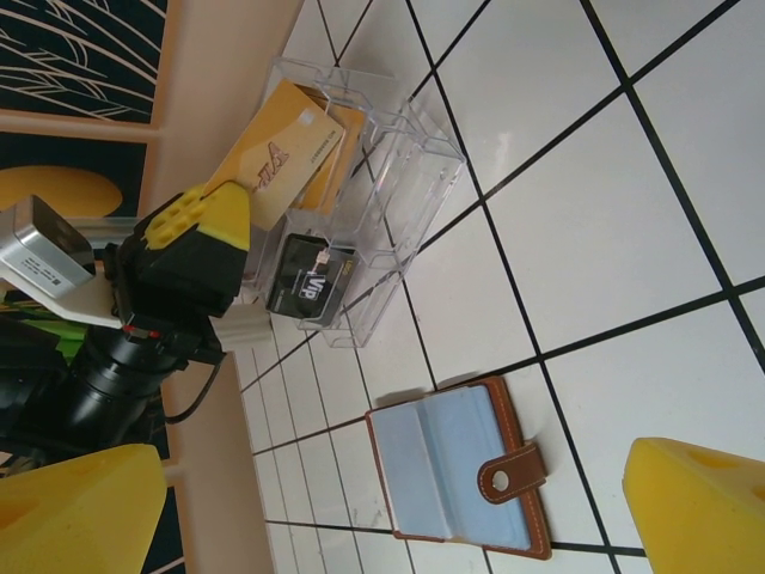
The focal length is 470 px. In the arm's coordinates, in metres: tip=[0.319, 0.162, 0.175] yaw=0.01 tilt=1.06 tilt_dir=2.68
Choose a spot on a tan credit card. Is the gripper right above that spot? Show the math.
Tan credit card: at (285, 144)
Spot straight below the gripper: (751, 362)
Gap right in the picture ≈ -0.207 m
Gap up in the picture ≈ 0.116 m
Picture right, in the arm's axes = (cos(yaw), sin(yaw)) = (cos(0.01), sin(0.01)) = (1.000, 0.010)
Picture up, in the arm's axes = (-sin(yaw), cos(yaw)) = (-0.010, 1.000)
Move = gap right · picture right + gap up · picture up = -0.207 · (1.000, 0.010) + 0.116 · (-0.010, 1.000) = (-0.208, 0.114) m
New position = tip + move = (0.319, 0.162) + (-0.208, 0.114) = (0.111, 0.276) m
Distance to move = √((-0.208)² + 0.114²) = 0.237 m
Lined up (within 0.02 m)? 0.237 ≥ 0.02, so no
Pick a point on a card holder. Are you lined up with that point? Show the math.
Card holder: at (458, 469)
Spot straight below the gripper: (751, 362)
Gap right in the picture ≈ -0.157 m
Gap up in the picture ≈ -0.095 m
Picture right, in the arm's axes = (cos(yaw), sin(yaw)) = (cos(0.01), sin(0.01)) = (1.000, 0.010)
Picture up, in the arm's axes = (-sin(yaw), cos(yaw)) = (-0.010, 1.000)
Move = gap right · picture right + gap up · picture up = -0.157 · (1.000, 0.010) + (-0.095) · (-0.010, 1.000) = (-0.156, -0.097) m
New position = tip + move = (0.319, 0.162) + (-0.156, -0.097) = (0.163, 0.065) m
Distance to move = √((-0.156)² + (-0.097)²) = 0.184 m
Lined up (within 0.02 m)? 0.184 ≥ 0.02, so no
